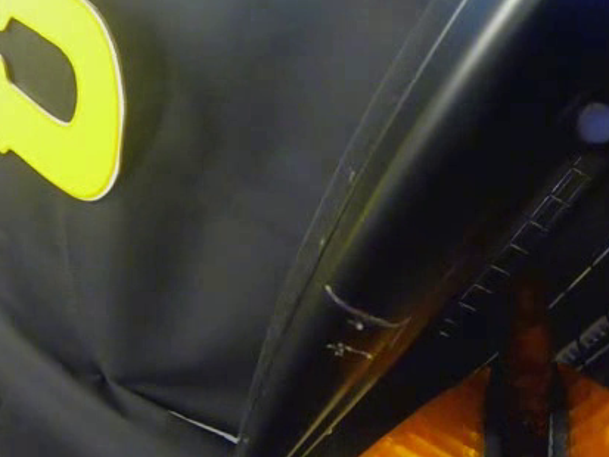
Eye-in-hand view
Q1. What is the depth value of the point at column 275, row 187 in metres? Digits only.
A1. 0.498

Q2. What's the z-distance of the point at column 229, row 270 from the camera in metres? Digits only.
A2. 0.608

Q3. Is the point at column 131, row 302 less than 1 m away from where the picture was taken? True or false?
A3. True

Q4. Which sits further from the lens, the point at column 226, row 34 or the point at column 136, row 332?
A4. point at column 136, row 332

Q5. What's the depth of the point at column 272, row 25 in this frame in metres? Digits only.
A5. 0.387

